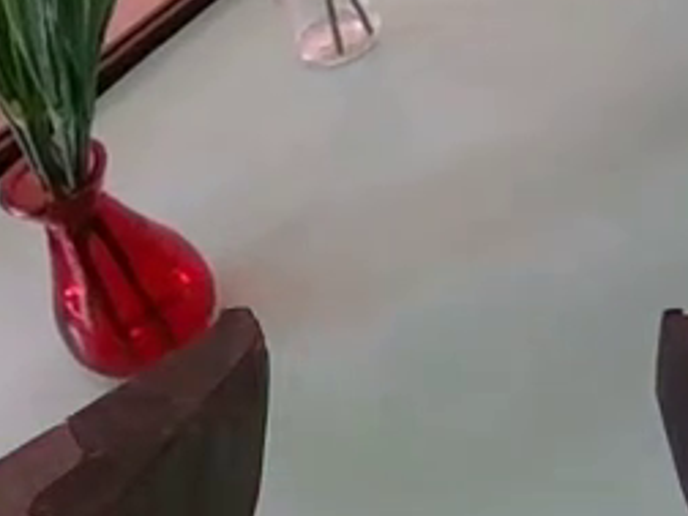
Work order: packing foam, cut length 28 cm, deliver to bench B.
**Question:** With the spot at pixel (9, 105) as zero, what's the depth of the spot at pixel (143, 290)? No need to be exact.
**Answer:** 6 cm

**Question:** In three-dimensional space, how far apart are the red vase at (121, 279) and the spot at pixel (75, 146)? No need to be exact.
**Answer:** 7 cm

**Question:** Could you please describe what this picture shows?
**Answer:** A red glass vase holding green stems stands on a pale surface, with the base of a clear glass container at the top and dark gripper fingers at the lower edges.

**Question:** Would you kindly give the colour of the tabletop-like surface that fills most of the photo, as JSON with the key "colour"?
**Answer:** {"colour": "pale grey-green"}

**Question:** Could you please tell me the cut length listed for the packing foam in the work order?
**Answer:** The cut length listed for the packing foam is 28 cm.

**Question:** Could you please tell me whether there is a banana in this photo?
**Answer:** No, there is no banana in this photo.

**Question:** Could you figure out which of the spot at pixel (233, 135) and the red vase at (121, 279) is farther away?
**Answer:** the spot at pixel (233, 135)

